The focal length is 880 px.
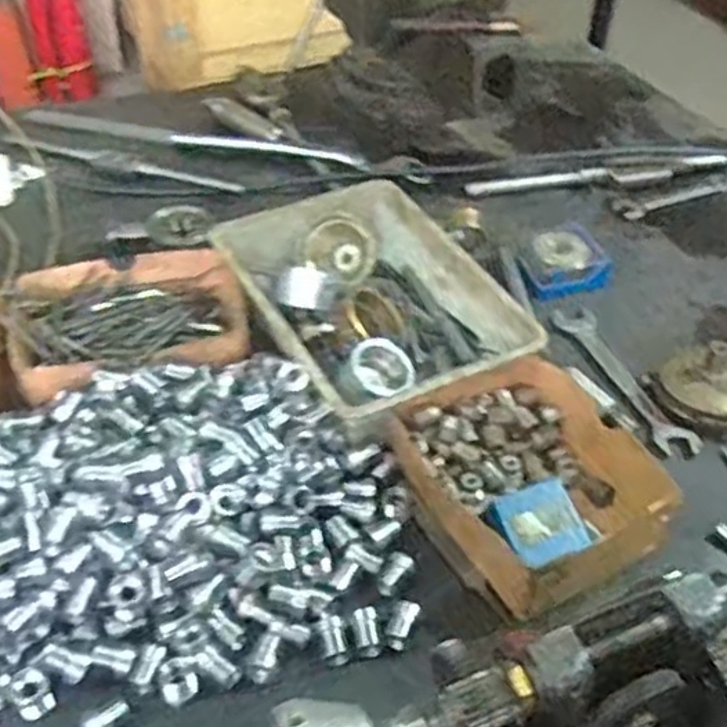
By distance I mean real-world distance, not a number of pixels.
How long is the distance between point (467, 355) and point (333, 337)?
10.9 centimetres

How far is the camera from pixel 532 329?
0.654 m

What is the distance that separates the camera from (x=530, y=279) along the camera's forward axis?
0.791m

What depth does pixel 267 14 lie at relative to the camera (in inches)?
84.43

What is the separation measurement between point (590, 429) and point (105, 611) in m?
0.346

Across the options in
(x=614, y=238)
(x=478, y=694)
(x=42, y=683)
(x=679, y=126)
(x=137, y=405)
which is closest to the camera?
(x=478, y=694)

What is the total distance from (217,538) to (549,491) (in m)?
0.216

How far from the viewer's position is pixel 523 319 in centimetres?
66.2

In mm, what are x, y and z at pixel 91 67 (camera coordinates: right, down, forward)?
(-698, -762, 2275)

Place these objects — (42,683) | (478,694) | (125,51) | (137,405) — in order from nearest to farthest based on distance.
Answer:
(478,694) → (42,683) → (137,405) → (125,51)

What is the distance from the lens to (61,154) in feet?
2.990

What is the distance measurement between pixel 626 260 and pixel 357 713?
634mm

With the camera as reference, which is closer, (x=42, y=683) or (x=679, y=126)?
(x=42, y=683)

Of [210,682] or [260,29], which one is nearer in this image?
[210,682]

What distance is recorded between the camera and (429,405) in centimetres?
62.0

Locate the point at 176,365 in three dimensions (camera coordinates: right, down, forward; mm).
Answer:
(-137, 2, 647)

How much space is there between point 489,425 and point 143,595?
263mm

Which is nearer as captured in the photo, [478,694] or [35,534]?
[478,694]

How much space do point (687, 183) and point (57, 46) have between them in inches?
70.96

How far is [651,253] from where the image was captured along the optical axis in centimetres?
85.6

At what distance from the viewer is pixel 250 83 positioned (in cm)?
104.6

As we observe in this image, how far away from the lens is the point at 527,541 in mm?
556

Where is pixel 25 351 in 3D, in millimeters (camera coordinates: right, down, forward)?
(-249, -9, 655)
